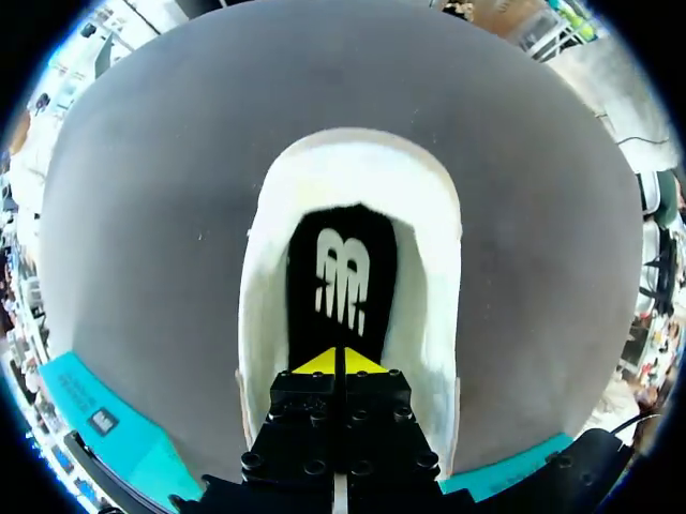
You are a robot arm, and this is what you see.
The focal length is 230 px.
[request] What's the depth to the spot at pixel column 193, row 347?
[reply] around 0.169 meters
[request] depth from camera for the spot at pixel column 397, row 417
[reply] around 0.062 meters
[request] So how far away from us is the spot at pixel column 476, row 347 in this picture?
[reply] around 0.165 meters
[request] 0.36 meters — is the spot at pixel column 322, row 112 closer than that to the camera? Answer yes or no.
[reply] yes
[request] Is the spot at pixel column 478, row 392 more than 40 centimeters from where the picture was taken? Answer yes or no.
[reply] no
